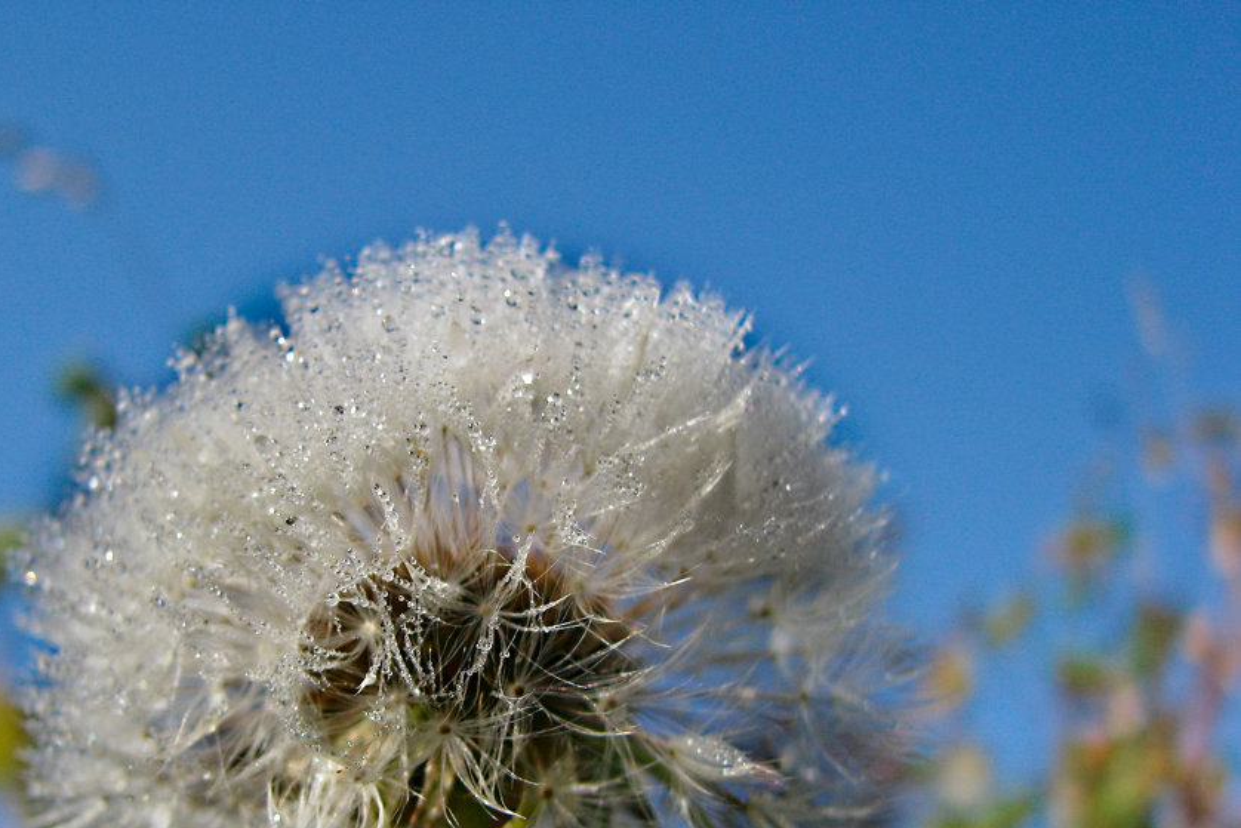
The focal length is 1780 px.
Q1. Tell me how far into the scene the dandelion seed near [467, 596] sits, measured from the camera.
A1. 8.1cm

